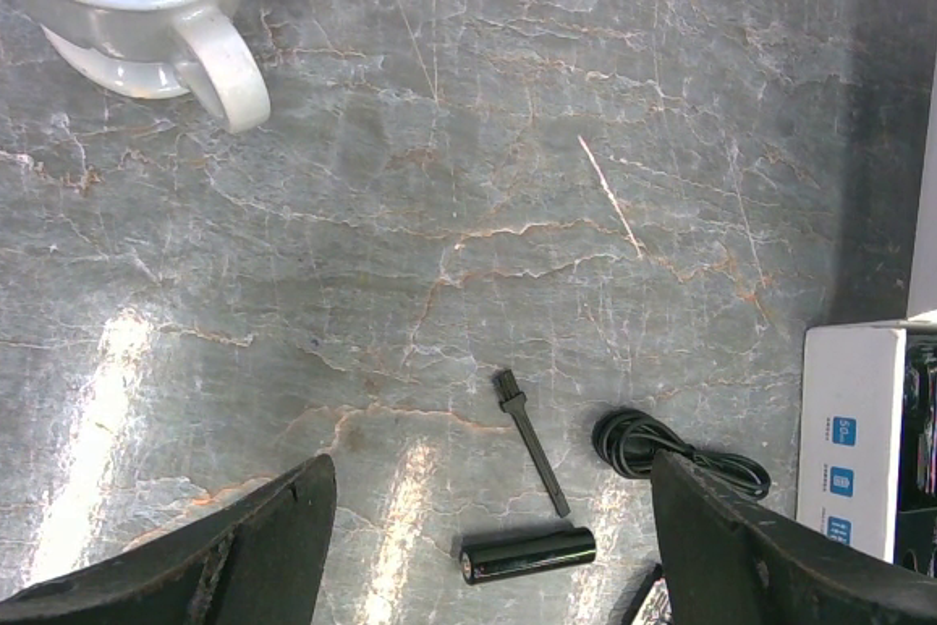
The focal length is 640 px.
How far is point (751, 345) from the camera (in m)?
0.368
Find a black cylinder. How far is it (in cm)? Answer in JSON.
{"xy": [572, 546], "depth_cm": 30.9}
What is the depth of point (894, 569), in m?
0.085
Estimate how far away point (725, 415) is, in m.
0.363
